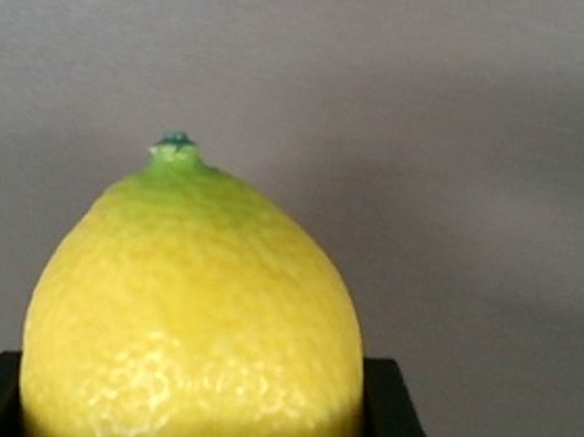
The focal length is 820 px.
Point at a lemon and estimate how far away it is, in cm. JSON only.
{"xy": [192, 347], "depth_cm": 12.5}
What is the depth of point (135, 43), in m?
0.22
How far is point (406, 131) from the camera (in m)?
0.22
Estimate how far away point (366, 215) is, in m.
0.22
